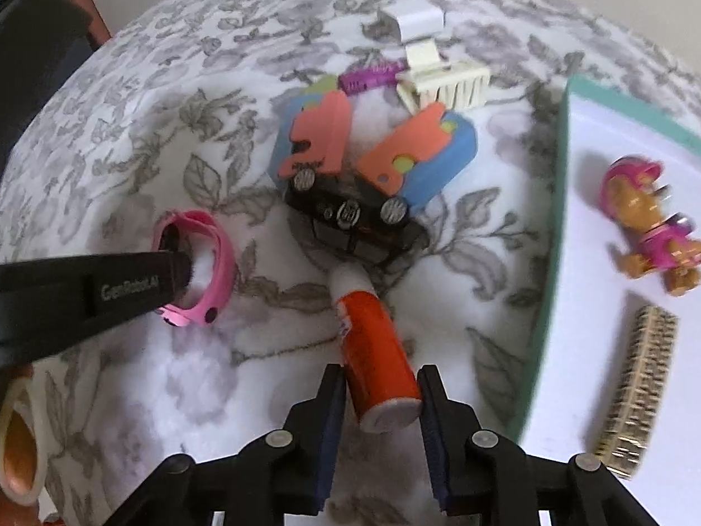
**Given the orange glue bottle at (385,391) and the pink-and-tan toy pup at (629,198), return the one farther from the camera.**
The pink-and-tan toy pup.

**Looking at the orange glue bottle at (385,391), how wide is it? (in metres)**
0.020 meters.

